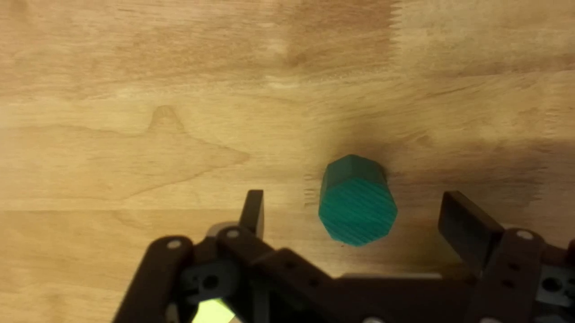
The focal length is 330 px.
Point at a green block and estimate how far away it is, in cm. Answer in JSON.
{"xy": [357, 212], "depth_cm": 16.6}
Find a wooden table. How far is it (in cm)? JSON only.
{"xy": [135, 90], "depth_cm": 20.2}
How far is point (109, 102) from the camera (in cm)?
20.6
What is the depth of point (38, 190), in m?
0.24
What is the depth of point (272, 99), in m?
0.19
